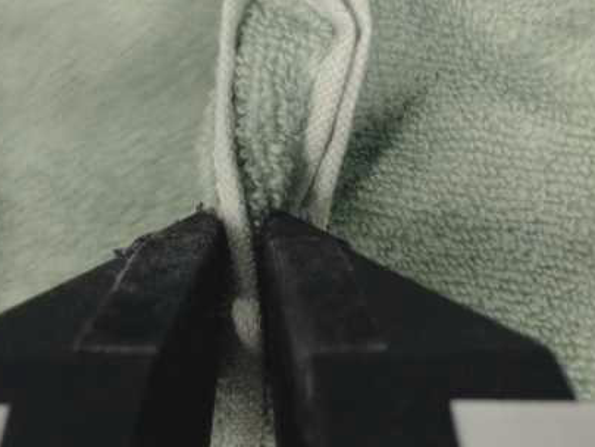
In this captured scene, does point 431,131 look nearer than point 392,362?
No

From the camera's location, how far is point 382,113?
0.170m

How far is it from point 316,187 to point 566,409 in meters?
0.078

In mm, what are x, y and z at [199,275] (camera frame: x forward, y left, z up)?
(114, 12, -6)

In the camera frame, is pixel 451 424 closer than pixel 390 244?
Yes

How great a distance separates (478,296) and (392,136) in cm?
3.2

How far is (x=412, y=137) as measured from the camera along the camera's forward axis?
171mm

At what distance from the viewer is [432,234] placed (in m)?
0.168

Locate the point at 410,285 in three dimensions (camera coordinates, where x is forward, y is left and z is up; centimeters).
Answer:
(11.0, -1.3, -0.7)

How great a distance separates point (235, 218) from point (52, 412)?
66 millimetres

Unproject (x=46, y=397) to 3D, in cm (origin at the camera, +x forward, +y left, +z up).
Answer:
(7.9, 2.1, -1.4)

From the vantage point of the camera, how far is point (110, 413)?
0.079 m

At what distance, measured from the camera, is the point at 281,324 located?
11.2 centimetres

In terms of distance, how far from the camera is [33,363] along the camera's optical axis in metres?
0.083

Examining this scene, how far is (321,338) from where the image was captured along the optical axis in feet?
0.306

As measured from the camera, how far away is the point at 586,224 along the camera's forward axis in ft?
0.559

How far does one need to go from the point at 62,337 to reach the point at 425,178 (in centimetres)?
9.3

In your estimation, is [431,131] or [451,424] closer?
[451,424]

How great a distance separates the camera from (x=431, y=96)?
0.565ft
